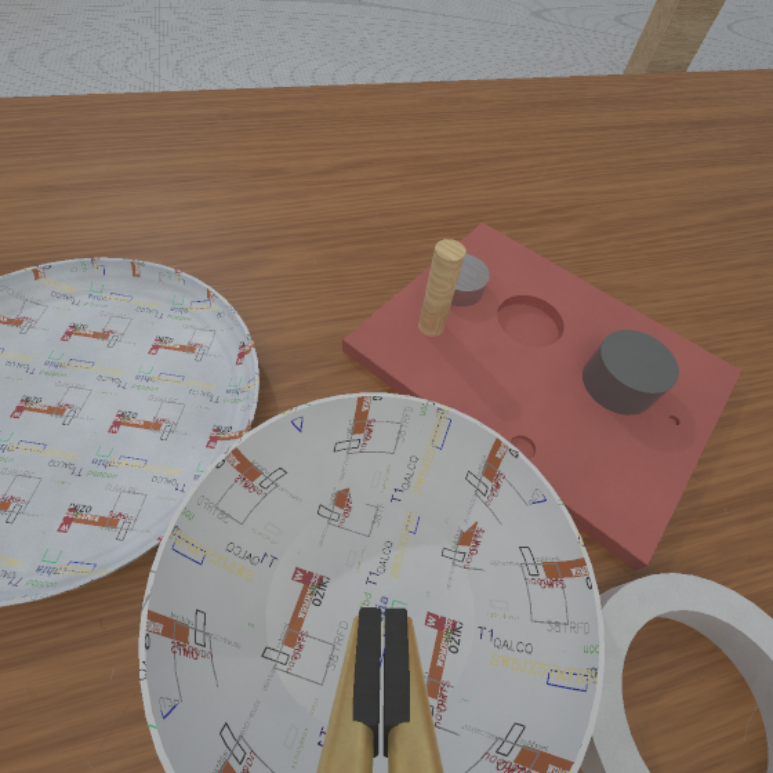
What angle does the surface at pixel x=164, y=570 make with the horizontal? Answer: 75 degrees
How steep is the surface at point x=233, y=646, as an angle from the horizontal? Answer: 51 degrees
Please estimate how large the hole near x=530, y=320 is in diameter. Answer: 45 millimeters
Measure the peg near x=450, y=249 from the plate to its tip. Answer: 63 millimeters
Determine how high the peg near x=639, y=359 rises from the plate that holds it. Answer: 25 millimeters
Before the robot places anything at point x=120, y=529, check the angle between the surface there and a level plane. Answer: 0 degrees
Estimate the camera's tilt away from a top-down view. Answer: 33 degrees
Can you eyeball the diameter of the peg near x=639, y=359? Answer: 45 millimeters
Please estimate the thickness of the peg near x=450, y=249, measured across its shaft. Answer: 17 millimeters
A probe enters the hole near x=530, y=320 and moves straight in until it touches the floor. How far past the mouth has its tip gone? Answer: 9 millimeters
